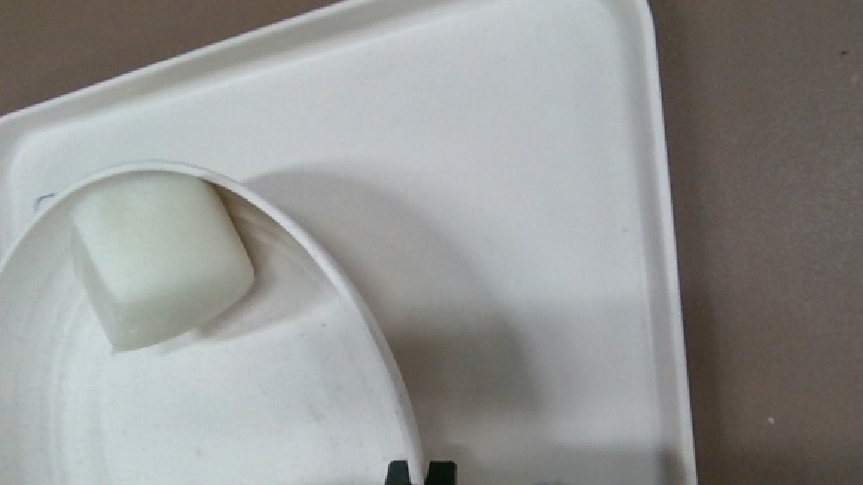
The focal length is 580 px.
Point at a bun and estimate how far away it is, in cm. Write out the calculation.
Location: (159, 259)
Endpoints: (122, 174), (192, 328)
Span in the image = sqrt((192 - 122)**2 + (328 - 174)**2) = 169 px
Actual span ~ 5.1 cm
Depth = focal length * actual span / span in the image = 580 * 5.1 / 169 = 17.5 cm
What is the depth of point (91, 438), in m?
0.21
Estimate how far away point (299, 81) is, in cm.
20.9
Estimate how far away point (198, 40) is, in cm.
23.2
